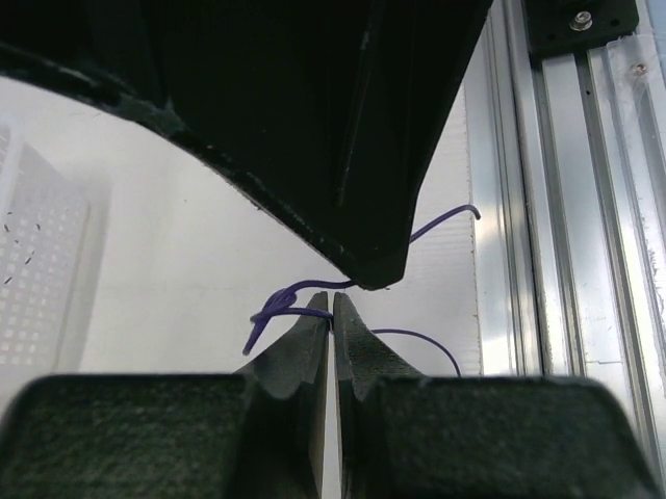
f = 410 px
Comparing point 173,239 with point 486,254, the object at greater depth is point 173,239.
From the viewpoint of this photo, point 193,136 is 61 mm away.
The scene depth at point 338,122 is 78 mm.
Of point 165,272 and point 313,336, the more distant from the viewpoint is point 165,272.
Point 224,143 sits 65 mm from the camera.
In the real scene, point 193,136 and point 224,143 are separated by 6 mm, point to point.
